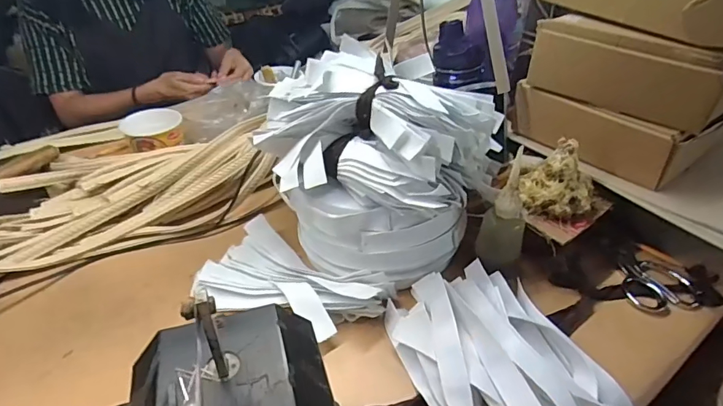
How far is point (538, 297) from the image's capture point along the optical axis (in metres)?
0.552

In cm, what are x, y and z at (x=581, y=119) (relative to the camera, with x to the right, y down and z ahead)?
(27.6, -10.5, 58.6)

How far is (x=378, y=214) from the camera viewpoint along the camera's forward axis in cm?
51.3

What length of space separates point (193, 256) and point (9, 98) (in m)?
0.864

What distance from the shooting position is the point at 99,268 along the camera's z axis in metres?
0.586

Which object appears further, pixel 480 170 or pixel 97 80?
pixel 97 80

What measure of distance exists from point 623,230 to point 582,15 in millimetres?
277

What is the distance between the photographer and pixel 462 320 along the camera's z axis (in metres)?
0.477

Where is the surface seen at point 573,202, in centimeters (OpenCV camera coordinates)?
(24.8, -0.1, 54.6)

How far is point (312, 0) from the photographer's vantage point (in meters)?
1.284

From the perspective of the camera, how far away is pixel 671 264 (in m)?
0.570

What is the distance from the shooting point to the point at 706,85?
47.5cm

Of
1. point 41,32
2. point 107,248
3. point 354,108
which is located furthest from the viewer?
point 41,32

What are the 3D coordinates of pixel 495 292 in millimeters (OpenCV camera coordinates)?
(142, 95, 494)

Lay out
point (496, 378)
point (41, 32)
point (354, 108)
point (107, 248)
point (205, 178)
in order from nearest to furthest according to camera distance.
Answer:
point (496, 378) → point (354, 108) → point (107, 248) → point (205, 178) → point (41, 32)

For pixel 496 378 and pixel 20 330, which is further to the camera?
pixel 20 330

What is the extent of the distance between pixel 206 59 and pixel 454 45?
76.6 centimetres

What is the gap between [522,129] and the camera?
0.651m

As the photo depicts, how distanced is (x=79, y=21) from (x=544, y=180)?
980mm

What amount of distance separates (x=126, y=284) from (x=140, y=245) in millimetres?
65

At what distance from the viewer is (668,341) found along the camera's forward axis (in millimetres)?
501

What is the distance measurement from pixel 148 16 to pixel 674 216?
1.062 meters

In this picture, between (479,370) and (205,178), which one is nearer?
(479,370)
